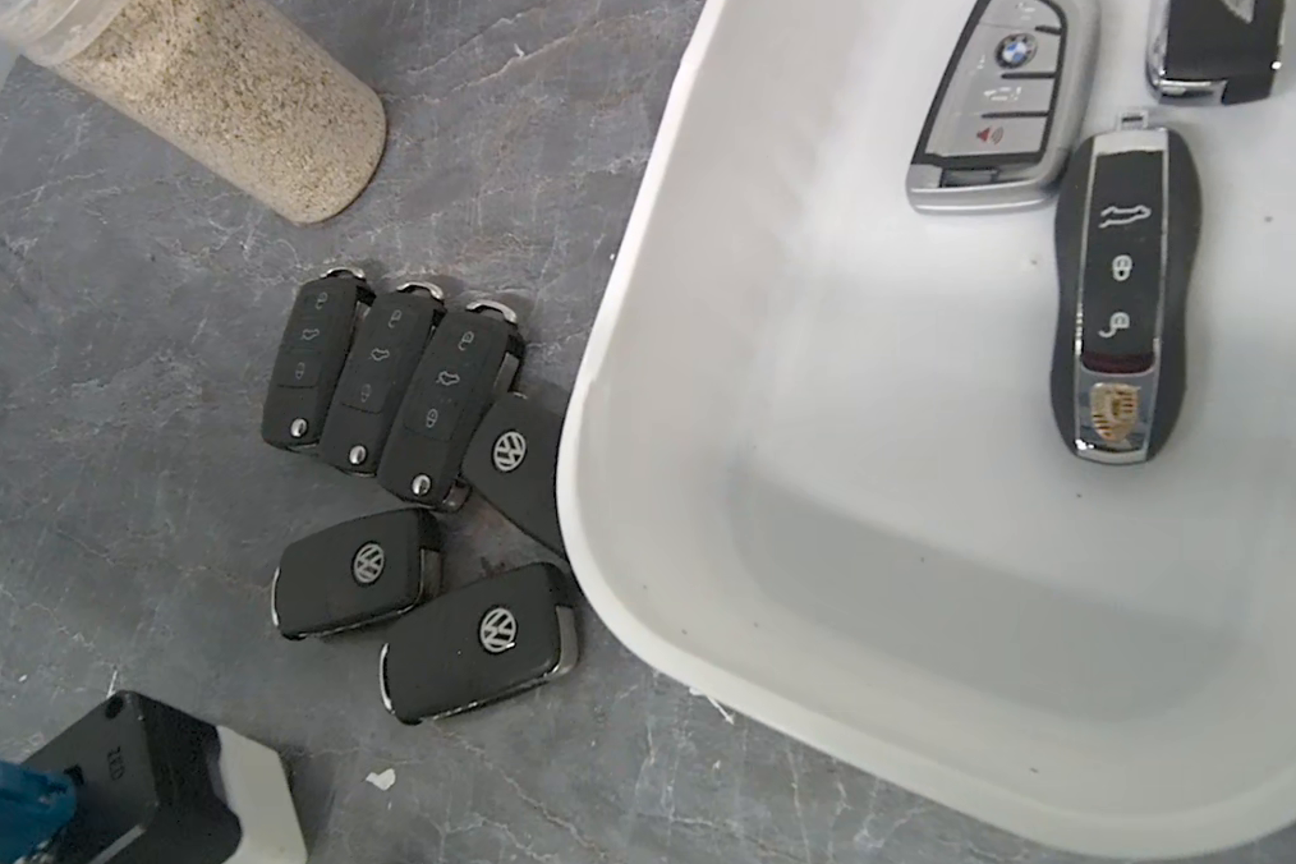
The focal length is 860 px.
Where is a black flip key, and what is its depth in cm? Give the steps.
Position in the image: (482, 643)
Edge pixels: (456, 589), (498, 699)
Apparent size = √((498 − 456)² + (699 − 589)²) = 118 px
Real size ≈ 3.4 cm
Depth = focal length × real size ÷ apparent size = 860 × 3.4 ÷ 118 = 24.8 cm
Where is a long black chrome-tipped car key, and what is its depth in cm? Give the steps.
Position in the image: (1130, 201)
Edge pixels: (1105, 462), (1137, 126)
Apparent size = √((1137 − 1105)² + (462 − 126)²) = 338 px
Real size ≈ 7.9 cm
Depth = focal length × real size ÷ apparent size = 860 × 7.9 ÷ 338 = 20.1 cm
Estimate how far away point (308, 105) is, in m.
0.328
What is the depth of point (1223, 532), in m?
0.195
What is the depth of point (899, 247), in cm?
24.7
